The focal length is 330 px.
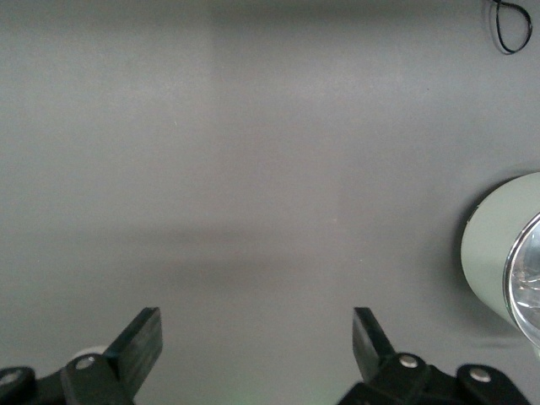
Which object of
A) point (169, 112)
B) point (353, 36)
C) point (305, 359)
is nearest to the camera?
point (353, 36)

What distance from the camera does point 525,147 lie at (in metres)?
0.513

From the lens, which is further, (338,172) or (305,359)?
(305,359)

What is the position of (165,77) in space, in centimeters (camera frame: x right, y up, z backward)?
(-17.1, 20.3, -52.1)

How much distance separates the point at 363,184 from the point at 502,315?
0.905ft

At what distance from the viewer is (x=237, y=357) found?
0.618 m

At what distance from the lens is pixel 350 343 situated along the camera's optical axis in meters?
0.599

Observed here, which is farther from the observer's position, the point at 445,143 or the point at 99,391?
the point at 445,143

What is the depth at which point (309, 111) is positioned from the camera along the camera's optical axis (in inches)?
20.48

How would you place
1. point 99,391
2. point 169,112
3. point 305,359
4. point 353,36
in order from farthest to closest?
point 305,359 > point 169,112 > point 353,36 > point 99,391

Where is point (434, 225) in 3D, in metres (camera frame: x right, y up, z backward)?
(0.274, -0.037, -0.547)

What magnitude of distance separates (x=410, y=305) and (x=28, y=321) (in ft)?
2.367

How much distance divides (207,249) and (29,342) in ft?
1.357

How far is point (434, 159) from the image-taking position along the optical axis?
1.723ft

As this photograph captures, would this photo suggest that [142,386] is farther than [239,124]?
Yes

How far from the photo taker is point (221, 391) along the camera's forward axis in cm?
63.5

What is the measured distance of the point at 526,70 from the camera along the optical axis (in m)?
0.491

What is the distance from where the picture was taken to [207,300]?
1.958 ft

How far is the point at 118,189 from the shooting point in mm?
563

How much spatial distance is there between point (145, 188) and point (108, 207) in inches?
3.08

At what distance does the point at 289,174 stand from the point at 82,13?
0.413m

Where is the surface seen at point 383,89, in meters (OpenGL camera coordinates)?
(0.174, 0.178, -0.508)

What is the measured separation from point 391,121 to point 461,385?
1.574 feet
